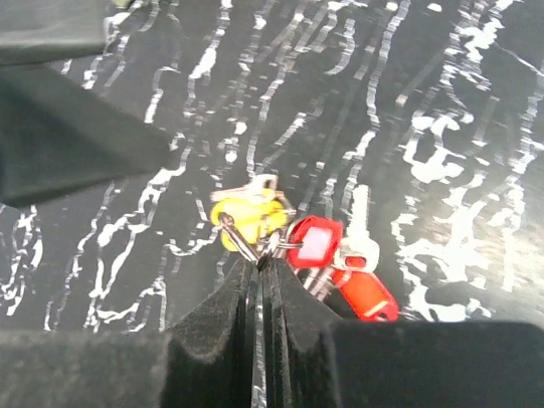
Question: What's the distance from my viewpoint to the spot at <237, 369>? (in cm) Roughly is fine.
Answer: 9cm

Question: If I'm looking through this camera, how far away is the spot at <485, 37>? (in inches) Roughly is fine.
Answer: 9in

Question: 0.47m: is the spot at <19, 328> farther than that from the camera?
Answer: nope

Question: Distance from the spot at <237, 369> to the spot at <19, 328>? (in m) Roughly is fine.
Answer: 0.36m

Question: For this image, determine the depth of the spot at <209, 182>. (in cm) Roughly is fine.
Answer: 29cm

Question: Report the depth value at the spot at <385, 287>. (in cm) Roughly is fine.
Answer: 23cm

